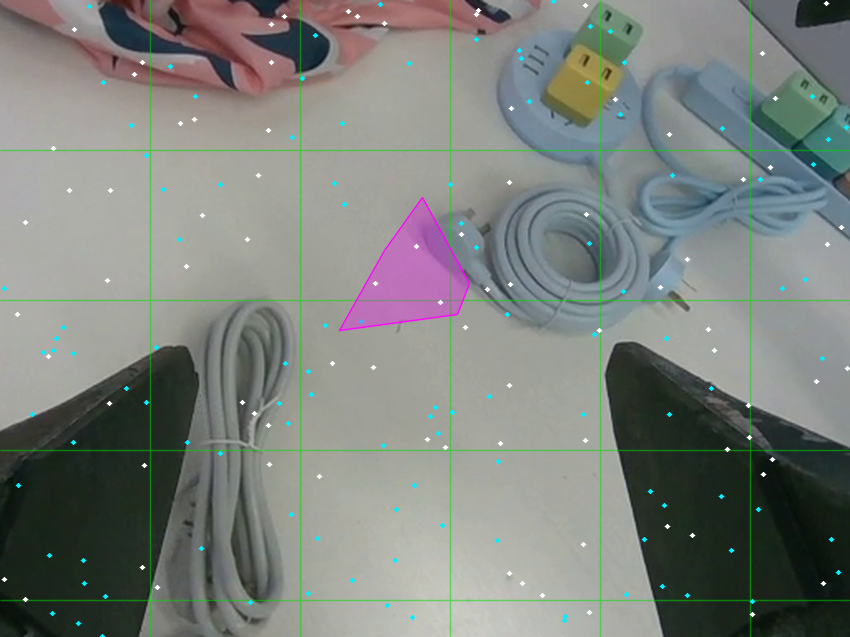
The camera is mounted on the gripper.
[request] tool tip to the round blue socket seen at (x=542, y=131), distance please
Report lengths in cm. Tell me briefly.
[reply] Around 40.9 centimeters to the round blue socket seen at (x=542, y=131).
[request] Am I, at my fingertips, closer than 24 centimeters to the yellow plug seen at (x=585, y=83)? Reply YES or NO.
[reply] NO
